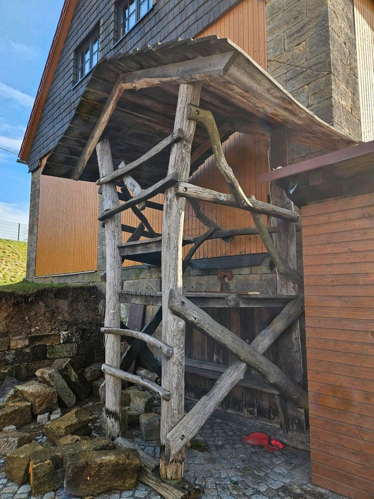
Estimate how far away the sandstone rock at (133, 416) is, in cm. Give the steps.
Edges: (130, 407), (130, 426)
True span ≈ 23.6 cm
Span in pixels = 426 - 407 = 19 px
Focal length ≈ 340 px
Distance from the camera = focal length * true span / span in pixels = 340 * 23.6 / 19 = 422.3 cm
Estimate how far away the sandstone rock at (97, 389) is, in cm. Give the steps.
Edges: (101, 378), (100, 398)
True span ≈ 32.5 cm
Span in pixels = sqrt((101 - 100)^2 + (398 - 378)^2) = 20 px
Distance from the camera = focal length * true span / span in pixels = 340 * 32.5 / 20 = 552.5 cm
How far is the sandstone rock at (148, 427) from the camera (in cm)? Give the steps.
Edges: (150, 412), (150, 441)
True span ≈ 33.0 cm
Span in pixels = 441 - 412 = 29 px
Distance from the camera = focal length * true span / span in pixels = 340 * 33.0 / 29 = 386.9 cm
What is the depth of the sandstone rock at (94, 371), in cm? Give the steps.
Edges: (92, 364), (92, 381)
True span ≈ 28.2 cm
Span in pixels = 381 - 364 = 17 px
Distance from the camera = focal length * true span / span in pixels = 340 * 28.2 / 17 = 564.0 cm
